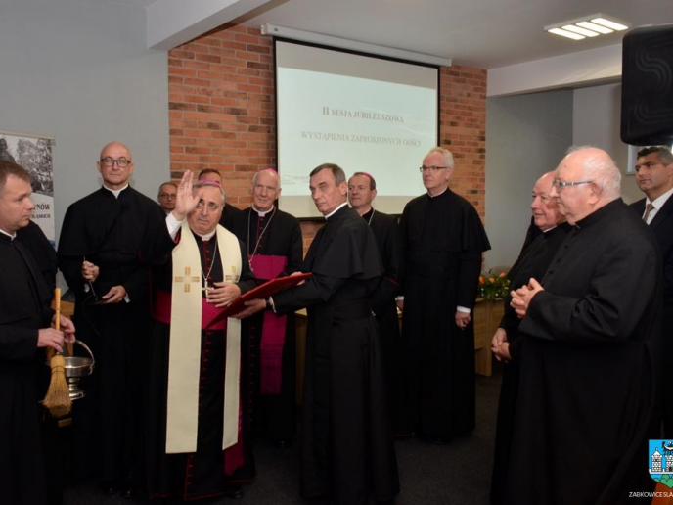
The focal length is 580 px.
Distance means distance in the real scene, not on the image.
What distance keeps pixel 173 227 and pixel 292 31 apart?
3.56 metres

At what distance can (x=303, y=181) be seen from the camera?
6016 millimetres

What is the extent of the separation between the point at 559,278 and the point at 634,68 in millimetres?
1028

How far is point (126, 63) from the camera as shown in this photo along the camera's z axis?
4851 millimetres

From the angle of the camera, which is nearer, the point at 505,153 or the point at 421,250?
the point at 421,250

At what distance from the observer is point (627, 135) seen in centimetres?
269

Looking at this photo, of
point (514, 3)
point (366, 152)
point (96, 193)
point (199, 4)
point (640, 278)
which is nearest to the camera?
point (640, 278)

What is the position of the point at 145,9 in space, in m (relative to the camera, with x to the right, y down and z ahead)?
(-1.62, -2.06, 4.89)

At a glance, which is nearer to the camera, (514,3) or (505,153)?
(514,3)

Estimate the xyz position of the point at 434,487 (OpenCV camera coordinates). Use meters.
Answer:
(0.59, 1.42, 3.54)

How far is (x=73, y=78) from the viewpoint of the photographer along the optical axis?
15.0 feet

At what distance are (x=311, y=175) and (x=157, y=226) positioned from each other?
92 cm

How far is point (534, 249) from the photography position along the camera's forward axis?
3135mm

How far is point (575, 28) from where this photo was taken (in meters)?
5.81

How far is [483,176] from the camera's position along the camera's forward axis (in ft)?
26.1

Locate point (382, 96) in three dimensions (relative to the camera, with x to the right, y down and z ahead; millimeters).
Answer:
(530, -1785, 6703)

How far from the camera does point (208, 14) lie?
4.10m

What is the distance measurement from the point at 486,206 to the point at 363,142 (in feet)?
7.74

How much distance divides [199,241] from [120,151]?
0.89 meters

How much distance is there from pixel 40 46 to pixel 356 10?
2.65m

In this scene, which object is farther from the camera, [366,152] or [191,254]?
[366,152]

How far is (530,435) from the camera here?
244 cm

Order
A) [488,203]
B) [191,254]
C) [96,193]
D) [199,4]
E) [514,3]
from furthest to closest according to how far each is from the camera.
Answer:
[488,203], [514,3], [199,4], [96,193], [191,254]
